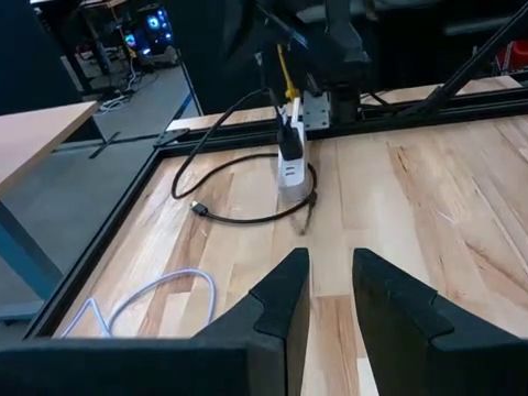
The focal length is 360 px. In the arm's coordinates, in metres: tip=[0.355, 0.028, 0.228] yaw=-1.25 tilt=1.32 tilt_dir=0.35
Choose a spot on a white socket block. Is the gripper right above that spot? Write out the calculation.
White socket block: at (295, 171)
Going straight down, the gripper lands: below the picture
Gap right in the picture ~ -0.042 m
Gap up in the picture ~ 0.383 m
Picture right, in the arm's axes = (cos(yaw), sin(yaw)) = (cos(-1.25), sin(-1.25)) = (0.315, -0.949)
Picture up, in the arm's axes = (-sin(yaw), cos(yaw)) = (0.949, 0.315)
Move = gap right * picture right + gap up * picture up = -0.042 * (0.315, -0.949) + 0.383 * (0.949, 0.315) = (0.350, 0.161) m
New position = tip + move = (0.355, 0.028) + (0.350, 0.161) = (0.705, 0.189) m
Distance to move = sqrt(0.350**2 + 0.161**2) = 0.385 m
Lined up (within 0.02 m)? 0.385 >= 0.02, so no
